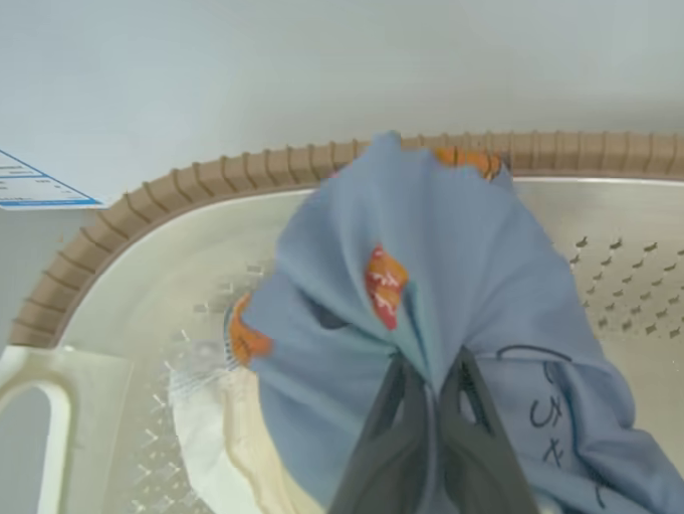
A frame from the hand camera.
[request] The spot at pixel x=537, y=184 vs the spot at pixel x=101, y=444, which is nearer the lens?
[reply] The spot at pixel x=537, y=184
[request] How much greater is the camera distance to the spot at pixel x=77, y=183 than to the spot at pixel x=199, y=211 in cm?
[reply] About 9.2 centimetres
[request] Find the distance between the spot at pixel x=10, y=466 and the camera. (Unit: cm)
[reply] About 31.1 centimetres
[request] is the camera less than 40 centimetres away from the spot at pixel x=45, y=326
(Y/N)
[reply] Y
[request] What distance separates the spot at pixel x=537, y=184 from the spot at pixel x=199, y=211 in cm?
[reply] About 10.4 centimetres
